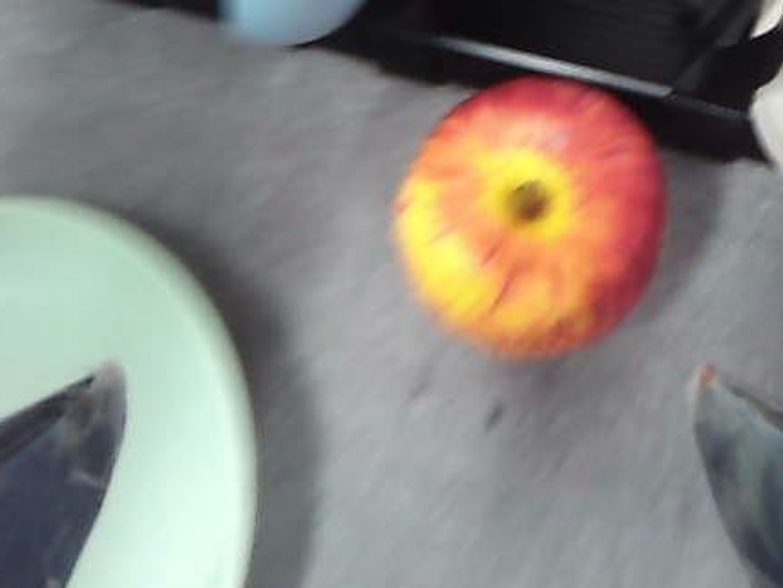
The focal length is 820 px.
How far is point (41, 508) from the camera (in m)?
0.10
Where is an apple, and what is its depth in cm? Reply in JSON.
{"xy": [528, 220], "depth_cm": 19.9}
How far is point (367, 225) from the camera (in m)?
0.28
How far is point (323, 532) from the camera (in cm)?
24.3
